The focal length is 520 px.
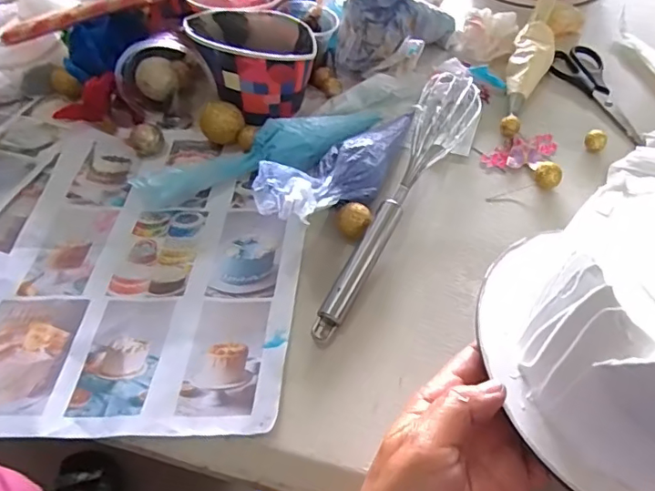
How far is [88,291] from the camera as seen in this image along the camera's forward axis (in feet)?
1.300

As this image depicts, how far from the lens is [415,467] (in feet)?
0.769

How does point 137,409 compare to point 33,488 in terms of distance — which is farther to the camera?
point 33,488

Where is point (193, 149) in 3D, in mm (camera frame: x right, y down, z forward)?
(-117, -86, 484)

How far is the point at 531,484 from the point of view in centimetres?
27.0

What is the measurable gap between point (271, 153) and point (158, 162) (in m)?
0.113

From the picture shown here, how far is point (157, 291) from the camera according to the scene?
393 mm

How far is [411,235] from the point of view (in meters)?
0.404

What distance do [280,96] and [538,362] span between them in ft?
1.055

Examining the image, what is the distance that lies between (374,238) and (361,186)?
0.165ft

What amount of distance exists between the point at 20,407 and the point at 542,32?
545 millimetres

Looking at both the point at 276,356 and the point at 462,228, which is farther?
the point at 462,228

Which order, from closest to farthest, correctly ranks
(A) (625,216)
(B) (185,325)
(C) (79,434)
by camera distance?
1. (A) (625,216)
2. (C) (79,434)
3. (B) (185,325)

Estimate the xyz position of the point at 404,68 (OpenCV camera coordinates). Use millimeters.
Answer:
(78, -177, 510)

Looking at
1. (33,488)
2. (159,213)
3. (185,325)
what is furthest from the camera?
(33,488)

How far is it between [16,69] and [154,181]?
235 mm

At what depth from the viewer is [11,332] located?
0.380m

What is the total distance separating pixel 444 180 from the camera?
0.440 m

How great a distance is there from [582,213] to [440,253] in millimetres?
143

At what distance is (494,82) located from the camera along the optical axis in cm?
49.8

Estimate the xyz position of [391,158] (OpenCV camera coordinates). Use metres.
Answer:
(0.056, -0.075, 0.437)

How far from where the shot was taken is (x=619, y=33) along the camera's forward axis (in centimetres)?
54.0
